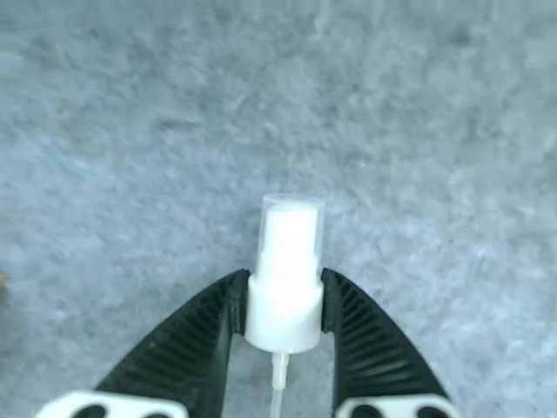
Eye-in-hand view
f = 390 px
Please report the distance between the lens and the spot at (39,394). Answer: About 14.9 cm from the camera.
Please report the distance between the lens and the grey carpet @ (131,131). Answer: About 11.9 cm from the camera.
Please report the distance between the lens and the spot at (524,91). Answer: About 10.8 cm from the camera.
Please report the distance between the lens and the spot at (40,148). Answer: About 12.2 cm from the camera.
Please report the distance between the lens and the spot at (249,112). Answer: About 11.4 cm from the camera.
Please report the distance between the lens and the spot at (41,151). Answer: About 12.3 cm from the camera.
